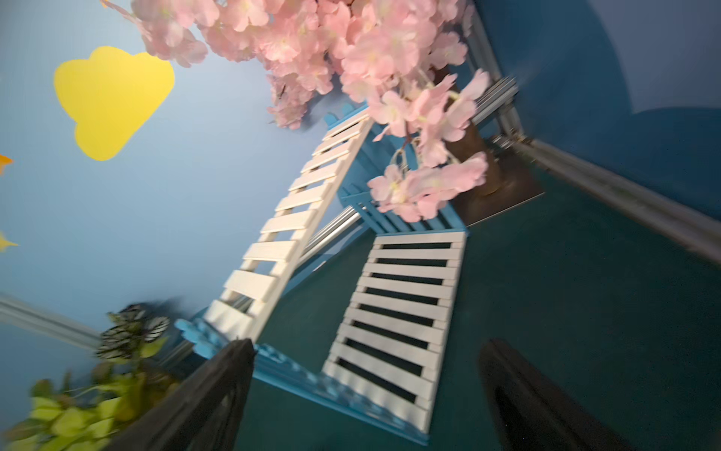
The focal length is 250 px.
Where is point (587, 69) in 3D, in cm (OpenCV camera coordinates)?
(27.8, -16.3, 30.7)

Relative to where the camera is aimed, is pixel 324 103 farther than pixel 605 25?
Yes

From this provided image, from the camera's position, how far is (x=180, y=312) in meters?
0.736

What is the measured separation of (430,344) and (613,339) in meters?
0.201

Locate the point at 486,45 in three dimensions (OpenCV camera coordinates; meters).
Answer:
(0.244, -0.301, 0.485)

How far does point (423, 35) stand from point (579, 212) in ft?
1.070

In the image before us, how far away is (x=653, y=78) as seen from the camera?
24.3 cm

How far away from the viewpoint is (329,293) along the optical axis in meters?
0.593

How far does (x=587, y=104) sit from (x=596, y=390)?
31.7cm

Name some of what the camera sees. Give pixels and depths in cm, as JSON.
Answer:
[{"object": "shelf rack", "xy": [401, 297], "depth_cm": 45.8}]

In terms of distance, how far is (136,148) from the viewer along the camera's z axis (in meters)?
0.519

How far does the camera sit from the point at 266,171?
0.581 metres

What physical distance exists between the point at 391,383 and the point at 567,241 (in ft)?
1.018

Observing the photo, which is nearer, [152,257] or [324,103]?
[324,103]

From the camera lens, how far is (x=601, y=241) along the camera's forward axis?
319mm

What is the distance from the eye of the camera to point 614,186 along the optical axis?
34.1cm

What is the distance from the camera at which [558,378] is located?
269 mm

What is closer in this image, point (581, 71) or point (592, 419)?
point (592, 419)
